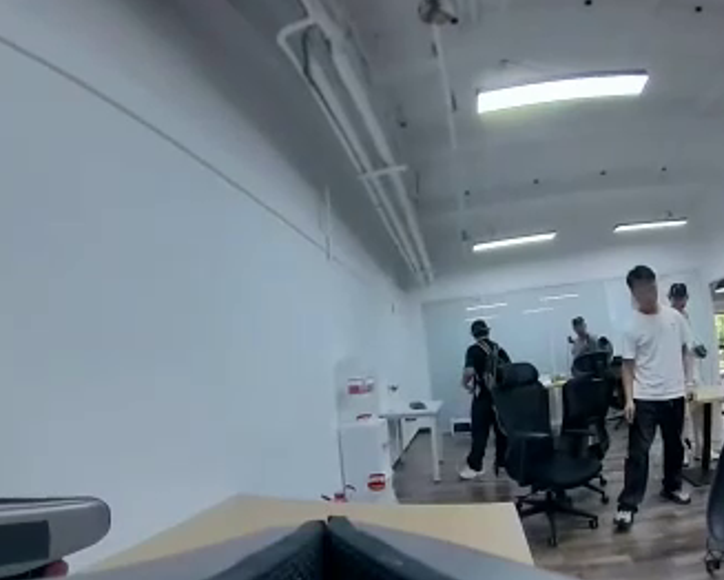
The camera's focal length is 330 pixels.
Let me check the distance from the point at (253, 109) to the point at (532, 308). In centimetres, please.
435.6 cm.
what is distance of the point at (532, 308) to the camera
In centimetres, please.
461.3 cm.
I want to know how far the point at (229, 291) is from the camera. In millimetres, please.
1299 mm.
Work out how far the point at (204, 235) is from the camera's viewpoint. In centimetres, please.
121.5 cm.
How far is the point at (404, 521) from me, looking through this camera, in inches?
30.5 in.
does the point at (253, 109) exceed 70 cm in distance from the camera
Yes.
